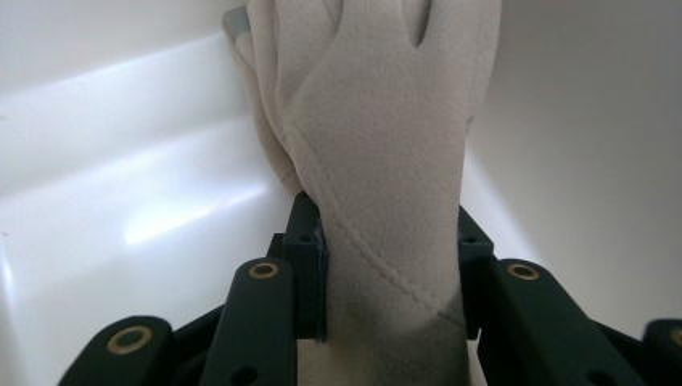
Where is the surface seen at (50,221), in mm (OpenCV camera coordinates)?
(-123, 12, 147)

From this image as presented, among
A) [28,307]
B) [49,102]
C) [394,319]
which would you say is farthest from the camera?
[49,102]

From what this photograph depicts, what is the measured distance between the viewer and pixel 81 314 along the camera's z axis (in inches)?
5.43

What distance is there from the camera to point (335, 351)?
0.080 metres

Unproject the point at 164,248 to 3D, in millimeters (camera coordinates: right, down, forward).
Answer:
(-75, 24, 149)

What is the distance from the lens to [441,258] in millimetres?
75

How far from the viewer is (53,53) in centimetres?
15.7

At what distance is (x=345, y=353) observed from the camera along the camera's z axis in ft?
0.256

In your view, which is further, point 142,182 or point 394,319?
point 142,182

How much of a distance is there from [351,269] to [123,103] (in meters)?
0.150

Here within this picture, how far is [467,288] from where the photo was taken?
0.257 ft

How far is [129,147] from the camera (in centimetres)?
16.0

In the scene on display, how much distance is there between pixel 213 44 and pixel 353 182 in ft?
0.465

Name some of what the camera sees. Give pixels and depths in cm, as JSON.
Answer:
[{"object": "beige fleece glove", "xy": [386, 137], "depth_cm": 8.2}]

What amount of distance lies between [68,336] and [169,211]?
0.197ft

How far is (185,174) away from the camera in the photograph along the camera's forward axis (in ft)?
0.525

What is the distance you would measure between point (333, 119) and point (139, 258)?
0.113 meters

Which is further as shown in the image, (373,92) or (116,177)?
(116,177)
